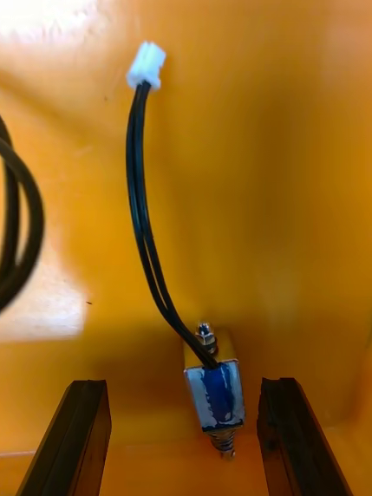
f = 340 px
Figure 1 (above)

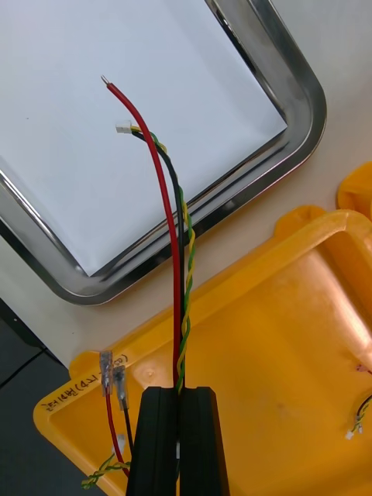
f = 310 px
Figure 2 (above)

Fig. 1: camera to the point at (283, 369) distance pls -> Roughly 117 millimetres
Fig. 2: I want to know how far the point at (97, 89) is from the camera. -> Roughly 238 millimetres
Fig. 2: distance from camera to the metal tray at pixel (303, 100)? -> Roughly 211 millimetres
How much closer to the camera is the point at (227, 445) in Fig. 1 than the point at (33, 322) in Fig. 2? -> 187 millimetres
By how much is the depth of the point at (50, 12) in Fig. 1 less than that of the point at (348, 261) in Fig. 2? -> 166 millimetres
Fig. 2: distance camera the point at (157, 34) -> Roughly 226 millimetres
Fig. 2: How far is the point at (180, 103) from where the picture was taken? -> Roughly 238 millimetres
